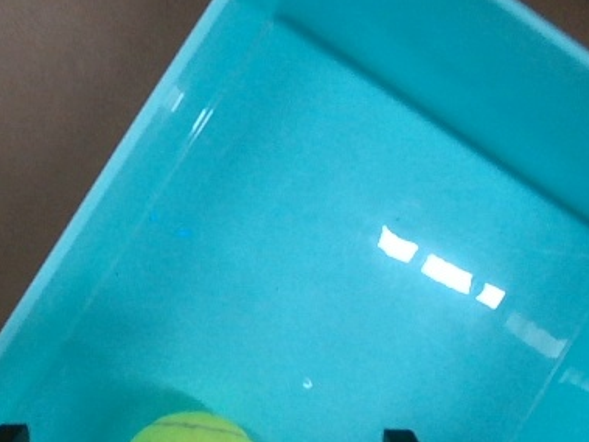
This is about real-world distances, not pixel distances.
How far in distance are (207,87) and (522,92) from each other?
13.3 centimetres

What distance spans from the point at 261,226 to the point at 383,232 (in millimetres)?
59

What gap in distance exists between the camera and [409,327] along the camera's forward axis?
0.298m

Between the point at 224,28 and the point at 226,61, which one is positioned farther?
the point at 226,61

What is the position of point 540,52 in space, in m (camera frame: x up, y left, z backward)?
(0.060, -0.088, -0.222)

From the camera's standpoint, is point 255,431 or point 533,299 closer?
point 255,431

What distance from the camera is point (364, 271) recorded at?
294mm

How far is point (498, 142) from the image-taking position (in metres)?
0.299

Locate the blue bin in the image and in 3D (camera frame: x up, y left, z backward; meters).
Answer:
(432, 142), at (0.038, -0.067, -0.298)

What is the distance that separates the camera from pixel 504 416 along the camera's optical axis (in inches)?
12.13

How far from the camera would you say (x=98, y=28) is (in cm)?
27.0

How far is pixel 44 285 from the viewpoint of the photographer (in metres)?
0.180

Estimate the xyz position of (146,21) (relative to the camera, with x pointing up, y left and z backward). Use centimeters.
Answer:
(9.2, 6.8, -27.4)

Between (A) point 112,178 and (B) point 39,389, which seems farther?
(B) point 39,389

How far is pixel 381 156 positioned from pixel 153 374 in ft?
0.492

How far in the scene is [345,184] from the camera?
291 mm

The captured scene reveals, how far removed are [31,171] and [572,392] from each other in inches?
10.86

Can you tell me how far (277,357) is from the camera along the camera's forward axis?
287mm
